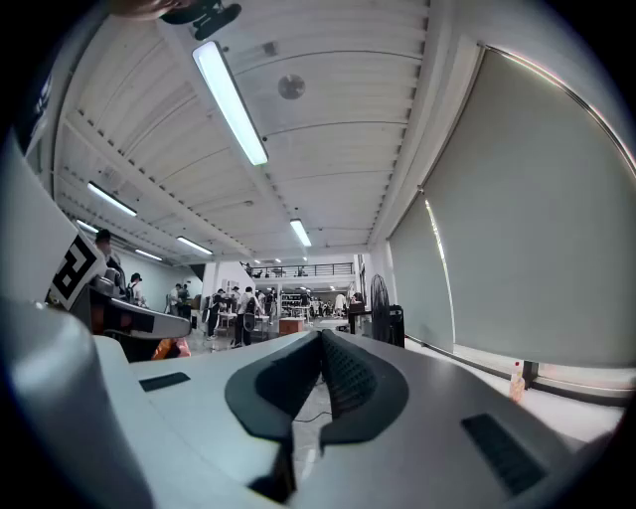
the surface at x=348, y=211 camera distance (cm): 305.3
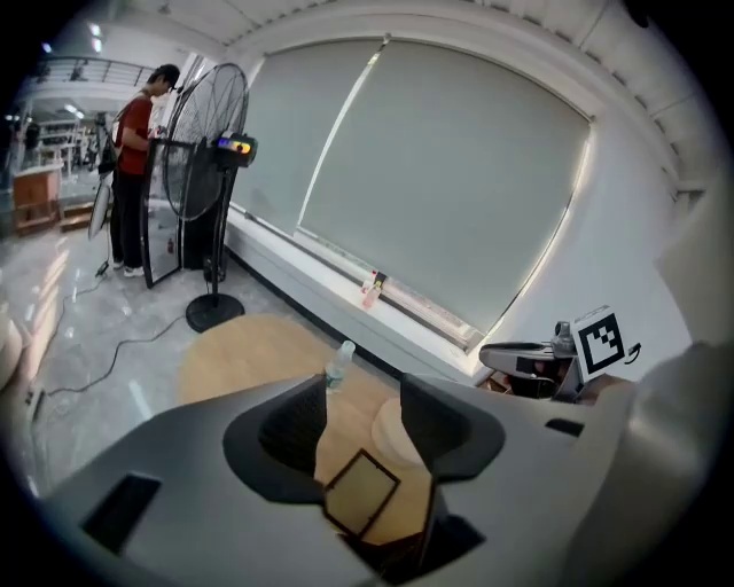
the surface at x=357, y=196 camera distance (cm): 125.2
